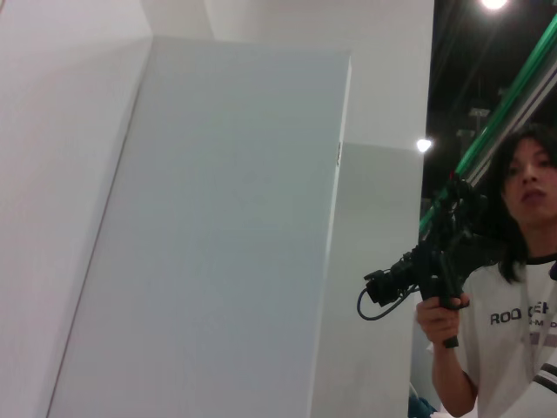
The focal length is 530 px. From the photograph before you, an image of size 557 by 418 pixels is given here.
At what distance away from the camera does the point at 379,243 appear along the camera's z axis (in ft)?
6.276

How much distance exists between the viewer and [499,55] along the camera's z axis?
162.41 inches

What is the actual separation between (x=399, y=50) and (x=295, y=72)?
4.621 ft

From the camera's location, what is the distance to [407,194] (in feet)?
6.500

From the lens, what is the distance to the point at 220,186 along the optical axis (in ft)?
2.867

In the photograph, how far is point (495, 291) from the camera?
113.3 cm

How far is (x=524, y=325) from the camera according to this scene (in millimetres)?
1057

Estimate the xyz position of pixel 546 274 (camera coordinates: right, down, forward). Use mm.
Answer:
(544, 127, 1067)

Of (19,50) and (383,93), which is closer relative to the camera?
(19,50)

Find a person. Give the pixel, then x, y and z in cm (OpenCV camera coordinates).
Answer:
[509,305], at (48.4, 19.3, 109.6)

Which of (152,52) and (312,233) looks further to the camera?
(152,52)

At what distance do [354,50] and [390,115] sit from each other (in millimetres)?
341

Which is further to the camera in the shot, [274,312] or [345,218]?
[345,218]

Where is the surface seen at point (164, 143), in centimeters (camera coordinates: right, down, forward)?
(-18.5, -11.7, 90.8)

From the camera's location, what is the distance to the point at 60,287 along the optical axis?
749 millimetres

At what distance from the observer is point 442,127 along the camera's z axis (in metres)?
5.181

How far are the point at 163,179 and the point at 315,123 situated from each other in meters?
0.278

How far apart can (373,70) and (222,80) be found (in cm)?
137.1
